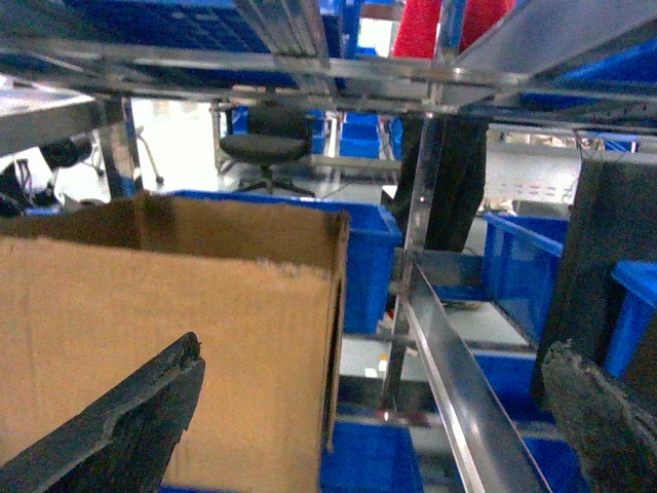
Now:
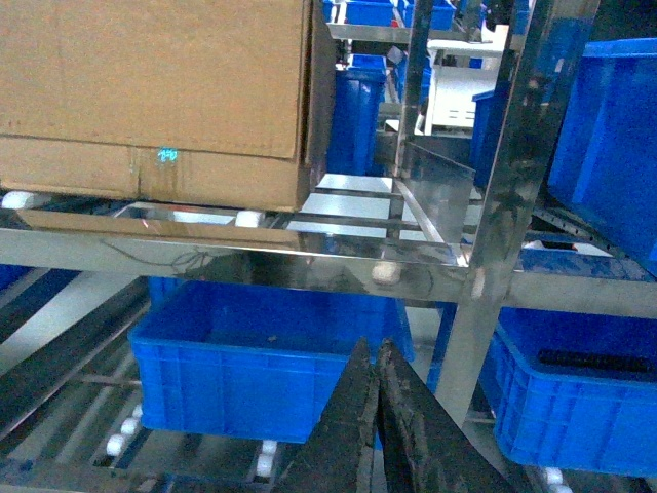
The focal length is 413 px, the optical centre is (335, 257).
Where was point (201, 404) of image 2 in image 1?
out of view
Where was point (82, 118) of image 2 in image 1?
[54, 407]
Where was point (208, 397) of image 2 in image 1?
out of view
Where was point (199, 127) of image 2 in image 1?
[200, 420]
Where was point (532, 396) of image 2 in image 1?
out of view
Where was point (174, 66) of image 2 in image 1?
hidden
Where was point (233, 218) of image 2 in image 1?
out of view
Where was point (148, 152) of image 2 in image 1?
hidden
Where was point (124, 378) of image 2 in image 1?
out of view
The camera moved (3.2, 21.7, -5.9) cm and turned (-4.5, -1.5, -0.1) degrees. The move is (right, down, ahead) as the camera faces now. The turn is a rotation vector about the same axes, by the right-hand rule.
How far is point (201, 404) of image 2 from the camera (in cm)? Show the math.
In image 1: out of view, so can't triangulate
Estimated depth ≈ 62.1 cm
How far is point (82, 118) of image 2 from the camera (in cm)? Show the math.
In image 1: (54, 407)
Lens distortion: small
Without the rotation = (54, 407) rotated by (4.5, 1.5, 0.1) degrees = (76, 369)
Shift in y = 369 - 118 = 251 px
Pixels from centre = 369 - 257 = 112 px
Depth = (focal length · move down - pixels from centre · move ahead) / shift = (413 · 21.7 - 112 · (-5.9)) / 251 = (8962.1 - (-660.8)) / 251 = 9622.9 / 251 = 38.3 cm
